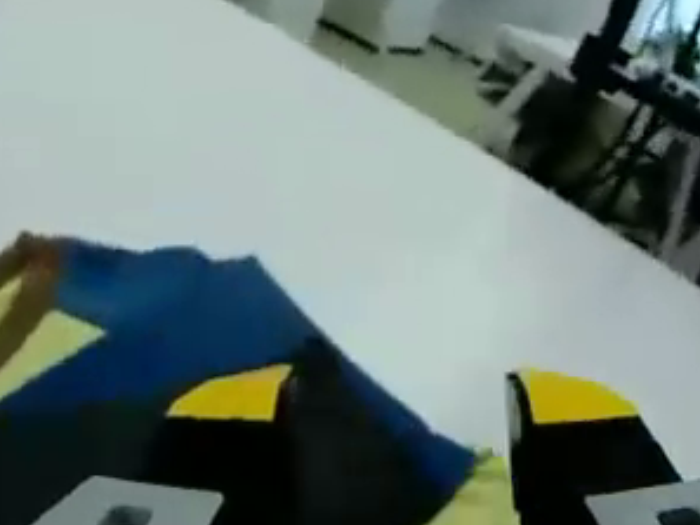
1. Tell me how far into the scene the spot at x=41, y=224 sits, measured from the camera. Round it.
About 0.23 m
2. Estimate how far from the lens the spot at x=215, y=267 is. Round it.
About 0.24 m
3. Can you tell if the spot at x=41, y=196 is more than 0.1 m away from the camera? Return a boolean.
True
